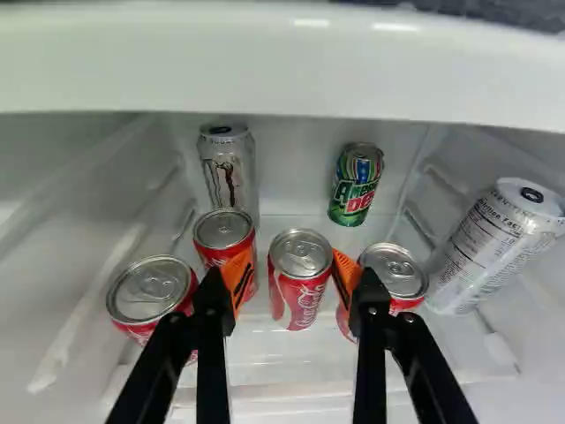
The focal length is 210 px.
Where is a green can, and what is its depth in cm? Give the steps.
Pixel: (355, 190)
Edge pixels: (340, 224), (367, 142)
Size in the image = √((367 − 340)² + (224 − 142)²) = 86 px
Actual size ≈ 12.8 cm
Distance from the camera = focal length × actual size ÷ size in the image = 210 × 12.8 ÷ 86 = 31.3 cm
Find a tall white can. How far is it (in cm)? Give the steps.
Pixel: (494, 251)
Edge pixels: (464, 215), (515, 274)
Size in the image = √((515 − 464)² + (274 − 215)²) = 78 px
Actual size ≈ 6.7 cm
Distance from the camera = focal length × actual size ÷ size in the image = 210 × 6.7 ÷ 78 = 18.0 cm
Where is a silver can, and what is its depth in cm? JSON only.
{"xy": [229, 177], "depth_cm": 24.6}
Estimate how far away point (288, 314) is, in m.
0.181
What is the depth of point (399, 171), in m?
0.347
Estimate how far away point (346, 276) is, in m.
0.153
